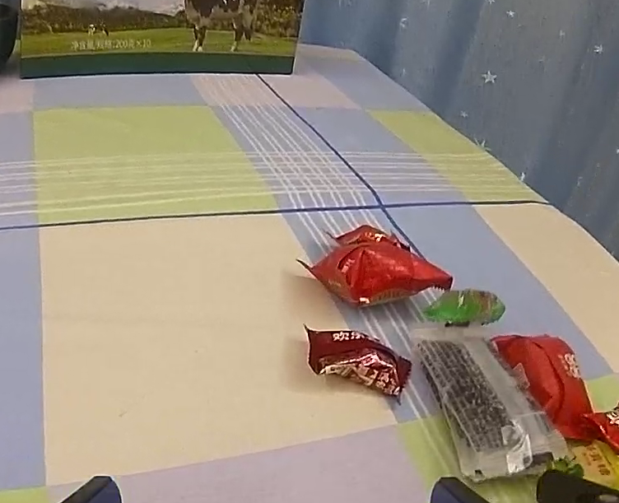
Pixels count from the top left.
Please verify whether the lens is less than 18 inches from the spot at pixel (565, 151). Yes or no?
no
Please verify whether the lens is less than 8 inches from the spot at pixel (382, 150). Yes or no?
no
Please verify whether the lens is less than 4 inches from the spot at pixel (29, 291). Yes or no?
no
